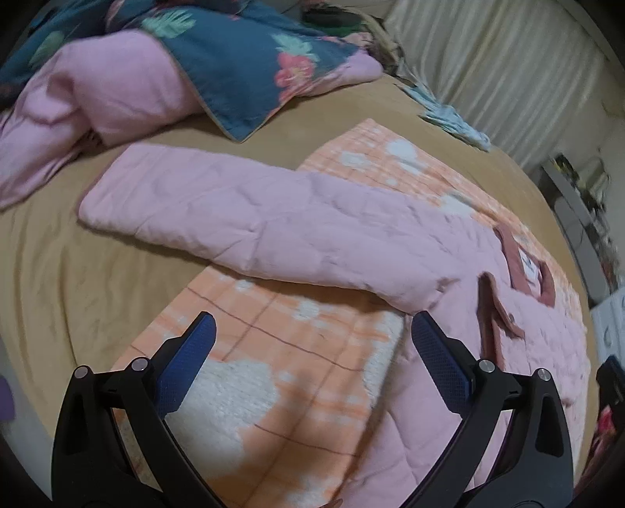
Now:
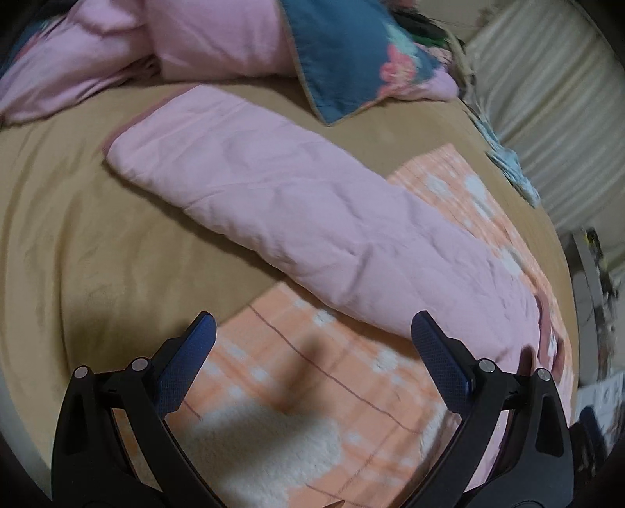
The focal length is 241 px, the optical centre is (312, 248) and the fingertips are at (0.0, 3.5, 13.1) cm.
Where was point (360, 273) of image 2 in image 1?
[258, 243]
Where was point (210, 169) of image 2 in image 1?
[145, 203]
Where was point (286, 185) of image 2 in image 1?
[197, 199]
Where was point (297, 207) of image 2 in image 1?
[204, 211]
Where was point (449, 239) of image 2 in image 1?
[354, 198]
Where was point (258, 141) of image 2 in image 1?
[176, 174]
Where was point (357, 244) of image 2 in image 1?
[256, 223]
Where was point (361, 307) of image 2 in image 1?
[262, 267]
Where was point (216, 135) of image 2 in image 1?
[147, 179]
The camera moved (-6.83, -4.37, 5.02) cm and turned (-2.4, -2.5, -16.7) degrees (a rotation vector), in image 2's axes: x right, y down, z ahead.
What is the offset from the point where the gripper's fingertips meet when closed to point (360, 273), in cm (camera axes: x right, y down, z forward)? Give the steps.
In image 1: (258, 243)
Lens distortion: small
With the camera's turn undone = (258, 243) rotated by (2.4, 2.5, 16.7) degrees = (274, 219)
Disparity in x = 274 - 360 = -86 px
Pixels from centre = 274 - 312 = -38 px
Depth = (focal length * move right - pixels from centre * move ahead) / disparity = (241 * (-6.83) - (-38) * 5.02) / (-86) = (-1646.03 - (-190.76)) / (-86) = -1455.27 / (-86) = 16.9 cm
Right of the camera = (x - centre x) * depth / focal length = (360 - 312) * 16.9 / 241 = 3.4 cm
Down from the camera = (y - centre y) * depth / focal length = (273 - 248) * 16.9 / 241 = 1.8 cm
Offset = (right, down, depth) - fingertips = (3.4, 1.8, 16.9) - (0.0, 3.5, 13.1) = (3.4, -1.7, 3.8) cm
Would the fingertips close on that exact spot? no
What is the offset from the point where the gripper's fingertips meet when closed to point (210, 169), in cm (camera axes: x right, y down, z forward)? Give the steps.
In image 1: (145, 203)
Lens distortion: too large to triangulate
Depth: about 15.5 cm
Right of the camera: about -7.3 cm
Down from the camera: about -5.7 cm
Offset = (right, down, depth) - fingertips = (-7.3, -5.7, 15.5) - (0.0, 3.5, 13.1) = (-7.3, -9.2, 2.4) cm
Would the fingertips close on that exact spot? no
